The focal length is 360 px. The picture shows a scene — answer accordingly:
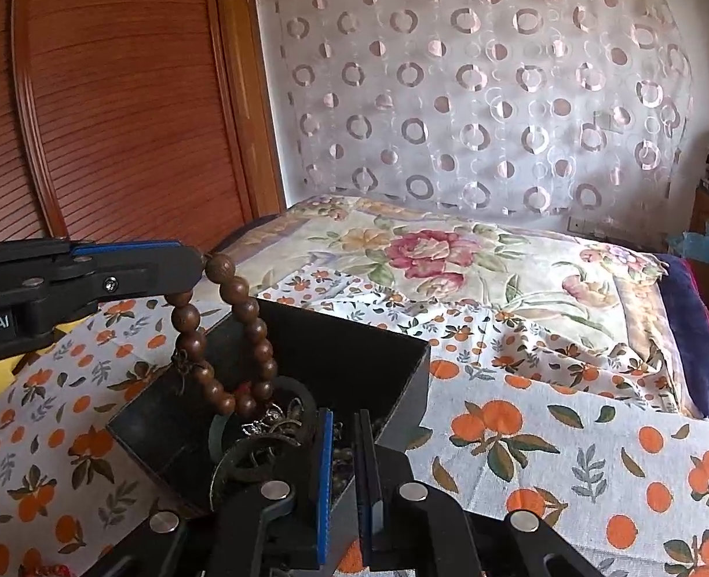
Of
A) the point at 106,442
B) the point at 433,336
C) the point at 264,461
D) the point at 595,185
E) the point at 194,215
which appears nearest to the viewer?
the point at 264,461

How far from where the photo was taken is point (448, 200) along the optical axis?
192.8 cm

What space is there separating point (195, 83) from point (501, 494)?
4.171ft

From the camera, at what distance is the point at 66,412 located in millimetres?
224

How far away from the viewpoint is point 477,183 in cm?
180.7

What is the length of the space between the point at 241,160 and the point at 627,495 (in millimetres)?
1360

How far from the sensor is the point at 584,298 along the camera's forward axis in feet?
2.463

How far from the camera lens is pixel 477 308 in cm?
74.8

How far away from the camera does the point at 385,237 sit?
1.132m

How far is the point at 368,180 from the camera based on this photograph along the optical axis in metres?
2.070

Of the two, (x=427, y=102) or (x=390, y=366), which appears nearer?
(x=390, y=366)

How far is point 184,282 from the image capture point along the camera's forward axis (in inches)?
5.08

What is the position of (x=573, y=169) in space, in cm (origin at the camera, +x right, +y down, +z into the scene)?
(112.2, -64.5, 151.8)

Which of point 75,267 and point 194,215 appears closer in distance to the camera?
point 75,267

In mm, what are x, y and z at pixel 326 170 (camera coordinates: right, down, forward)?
(-165, -736, 2140)

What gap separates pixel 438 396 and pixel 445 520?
0.159 m

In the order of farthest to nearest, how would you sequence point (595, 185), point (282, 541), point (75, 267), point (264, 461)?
point (595, 185)
point (264, 461)
point (75, 267)
point (282, 541)

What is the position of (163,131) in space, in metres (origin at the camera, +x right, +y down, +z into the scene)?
(-0.565, -0.493, 0.892)

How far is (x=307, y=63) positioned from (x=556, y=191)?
1565mm

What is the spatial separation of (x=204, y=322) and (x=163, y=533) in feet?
0.931

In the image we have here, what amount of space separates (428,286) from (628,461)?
2.387 feet

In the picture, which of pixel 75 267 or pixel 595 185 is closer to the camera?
pixel 75 267

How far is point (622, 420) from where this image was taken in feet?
0.565
